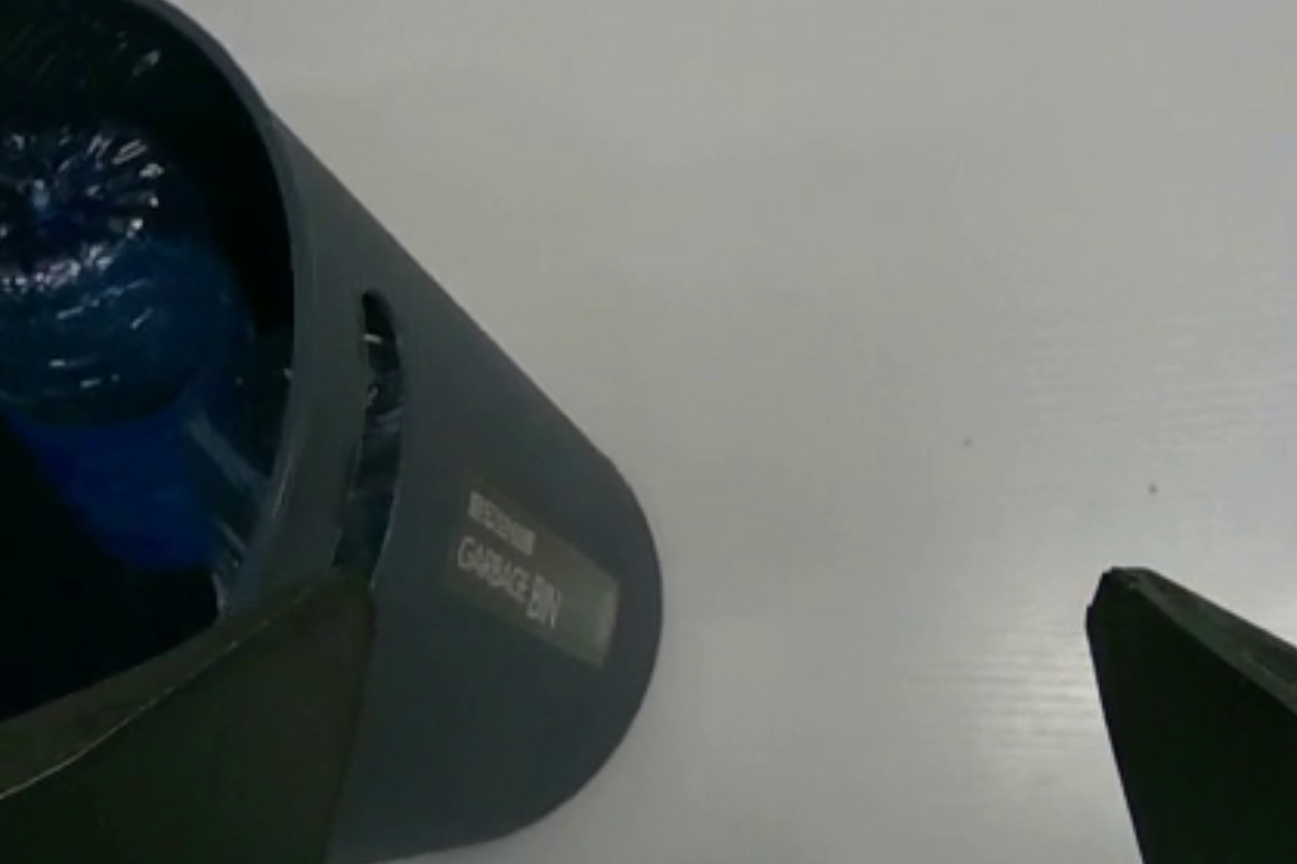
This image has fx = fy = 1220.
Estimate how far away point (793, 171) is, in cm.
45.5
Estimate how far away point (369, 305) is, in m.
0.221
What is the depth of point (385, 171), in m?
0.500
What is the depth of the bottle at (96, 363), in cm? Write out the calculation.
Real size ≈ 6.0 cm
Opposite edges: (12, 426), (226, 267)
Size in the image = sqrt((226 - 12)^2 + (426 - 267)^2) = 267 px
Depth = focal length * real size / size in the image = 1220 * 6.0 / 267 = 27.4 cm
